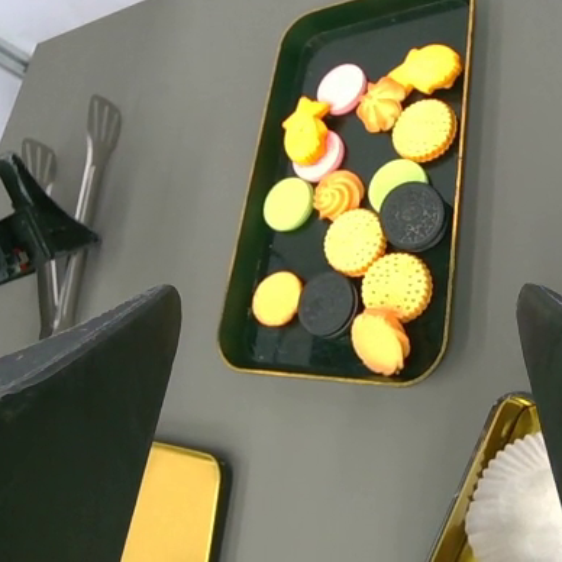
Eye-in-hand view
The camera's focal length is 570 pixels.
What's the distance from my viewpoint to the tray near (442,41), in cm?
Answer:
44.2 centimeters
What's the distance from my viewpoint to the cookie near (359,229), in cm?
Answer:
39.8 centimeters
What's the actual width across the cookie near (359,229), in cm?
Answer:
4.7 centimeters
